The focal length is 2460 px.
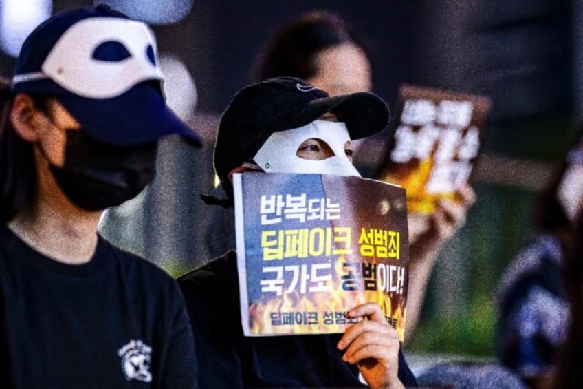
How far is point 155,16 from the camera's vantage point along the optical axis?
7.57m

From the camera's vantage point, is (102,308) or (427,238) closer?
(102,308)

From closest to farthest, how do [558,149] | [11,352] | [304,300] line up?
[11,352]
[304,300]
[558,149]

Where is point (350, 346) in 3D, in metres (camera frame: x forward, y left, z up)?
(4.65, -0.11, -0.29)

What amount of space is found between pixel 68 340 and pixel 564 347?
1.08 meters

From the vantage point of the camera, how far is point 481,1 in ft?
31.9

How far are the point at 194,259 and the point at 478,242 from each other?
7.70 feet

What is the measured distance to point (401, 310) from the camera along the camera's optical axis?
4.85 m

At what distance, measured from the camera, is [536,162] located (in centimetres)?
1004

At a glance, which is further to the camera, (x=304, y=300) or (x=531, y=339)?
(x=531, y=339)

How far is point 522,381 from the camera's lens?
26.4 feet

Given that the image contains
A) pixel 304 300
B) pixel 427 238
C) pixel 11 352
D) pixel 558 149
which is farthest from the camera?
pixel 558 149

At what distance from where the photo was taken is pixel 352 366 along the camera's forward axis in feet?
16.5

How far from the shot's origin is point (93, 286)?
3775mm

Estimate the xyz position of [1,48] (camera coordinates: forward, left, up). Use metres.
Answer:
(6.72, 0.79, 0.40)

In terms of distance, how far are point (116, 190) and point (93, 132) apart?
0.34 feet

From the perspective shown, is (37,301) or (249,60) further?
(249,60)

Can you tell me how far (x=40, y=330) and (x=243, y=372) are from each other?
1.19m

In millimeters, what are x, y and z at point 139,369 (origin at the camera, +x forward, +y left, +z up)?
(3807, 236, -270)

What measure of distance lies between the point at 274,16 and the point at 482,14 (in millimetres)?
1544

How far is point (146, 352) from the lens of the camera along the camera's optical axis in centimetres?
385

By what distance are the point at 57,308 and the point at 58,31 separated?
434 millimetres

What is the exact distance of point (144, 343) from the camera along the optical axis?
12.6ft
